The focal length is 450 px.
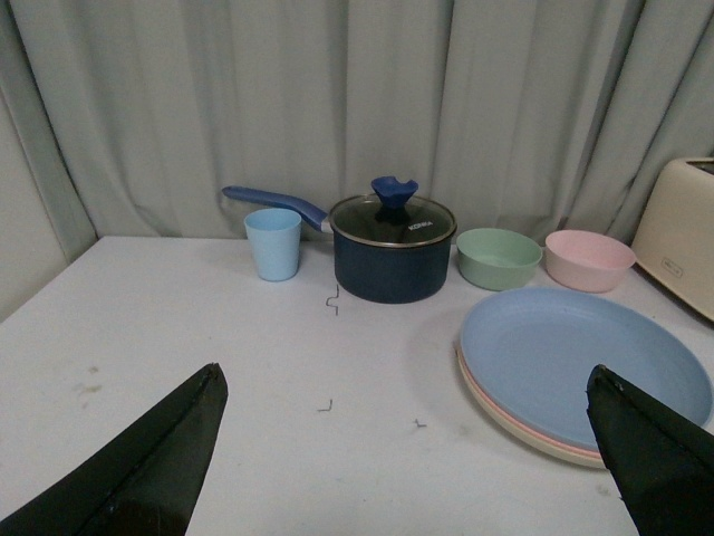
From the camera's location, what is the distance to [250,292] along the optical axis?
0.596m

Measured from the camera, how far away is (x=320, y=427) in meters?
0.406

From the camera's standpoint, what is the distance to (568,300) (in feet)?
1.769

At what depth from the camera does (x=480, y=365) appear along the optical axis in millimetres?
464

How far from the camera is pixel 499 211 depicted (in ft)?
2.242

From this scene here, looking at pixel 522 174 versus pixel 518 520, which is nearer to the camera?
pixel 518 520

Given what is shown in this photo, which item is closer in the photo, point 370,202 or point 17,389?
point 17,389

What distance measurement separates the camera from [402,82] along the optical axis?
0.567m

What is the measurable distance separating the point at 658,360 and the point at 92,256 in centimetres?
75.4

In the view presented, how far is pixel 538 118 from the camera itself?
0.613m

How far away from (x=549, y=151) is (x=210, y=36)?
0.484 m

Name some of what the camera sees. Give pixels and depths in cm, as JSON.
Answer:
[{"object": "counter", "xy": [257, 385], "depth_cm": 44.9}]

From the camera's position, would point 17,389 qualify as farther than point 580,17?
No

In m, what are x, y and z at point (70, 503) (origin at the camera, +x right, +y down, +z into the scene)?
(-0.040, 0.032, 0.062)

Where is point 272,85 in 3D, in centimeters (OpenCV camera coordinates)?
(-10.8, -24.4, 57.2)

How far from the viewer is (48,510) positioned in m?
0.060

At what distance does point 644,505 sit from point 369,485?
307 mm

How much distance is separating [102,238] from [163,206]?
13.0 cm
